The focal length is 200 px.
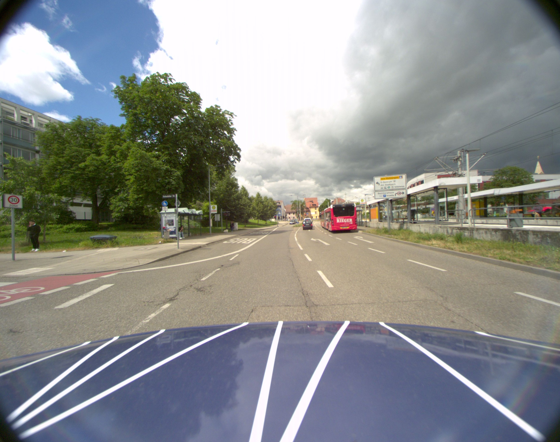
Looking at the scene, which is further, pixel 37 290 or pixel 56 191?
pixel 56 191

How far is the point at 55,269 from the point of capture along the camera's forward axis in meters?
7.80

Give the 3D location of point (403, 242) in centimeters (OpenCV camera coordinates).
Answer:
(723, 113, 1165)

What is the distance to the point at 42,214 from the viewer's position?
45.8ft

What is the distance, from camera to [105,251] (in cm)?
1146

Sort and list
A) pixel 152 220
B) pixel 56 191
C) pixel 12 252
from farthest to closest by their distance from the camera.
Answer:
1. pixel 152 220
2. pixel 56 191
3. pixel 12 252

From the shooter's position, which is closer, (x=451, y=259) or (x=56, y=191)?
(x=451, y=259)

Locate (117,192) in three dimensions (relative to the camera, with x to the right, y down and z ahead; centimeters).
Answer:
(-2109, -398, 2542)

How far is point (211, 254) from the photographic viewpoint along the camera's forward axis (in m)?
10.9

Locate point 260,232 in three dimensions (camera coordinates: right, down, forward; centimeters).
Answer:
(-307, 139, 2988)

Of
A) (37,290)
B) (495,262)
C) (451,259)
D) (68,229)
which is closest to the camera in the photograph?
(37,290)

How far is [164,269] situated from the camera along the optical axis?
25.5 ft

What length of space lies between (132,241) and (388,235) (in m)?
19.5

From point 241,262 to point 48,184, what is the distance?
3102 cm

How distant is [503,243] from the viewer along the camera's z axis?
26.7ft

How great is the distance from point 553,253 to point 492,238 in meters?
2.25

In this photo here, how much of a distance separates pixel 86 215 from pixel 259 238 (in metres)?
37.6

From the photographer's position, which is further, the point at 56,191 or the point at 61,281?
the point at 56,191

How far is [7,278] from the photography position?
22.2 feet

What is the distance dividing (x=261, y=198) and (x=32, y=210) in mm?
40948

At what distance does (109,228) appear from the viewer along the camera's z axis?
92.4 ft

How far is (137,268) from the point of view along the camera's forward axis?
7.78 metres

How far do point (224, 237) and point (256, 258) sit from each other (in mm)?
11584
